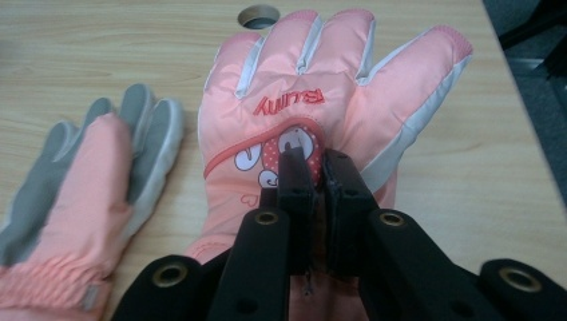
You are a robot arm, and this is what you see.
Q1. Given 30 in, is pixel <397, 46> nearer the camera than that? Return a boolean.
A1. true

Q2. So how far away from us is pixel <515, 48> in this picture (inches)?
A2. Roughly 44.3 in from the viewpoint.

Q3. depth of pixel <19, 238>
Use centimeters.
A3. Somewhere near 19.2 cm.

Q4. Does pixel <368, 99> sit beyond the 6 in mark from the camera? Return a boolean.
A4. false

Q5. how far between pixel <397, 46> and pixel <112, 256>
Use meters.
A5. Roughly 0.307 m in a straight line.

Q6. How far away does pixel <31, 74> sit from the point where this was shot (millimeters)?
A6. It's about 311 mm away.

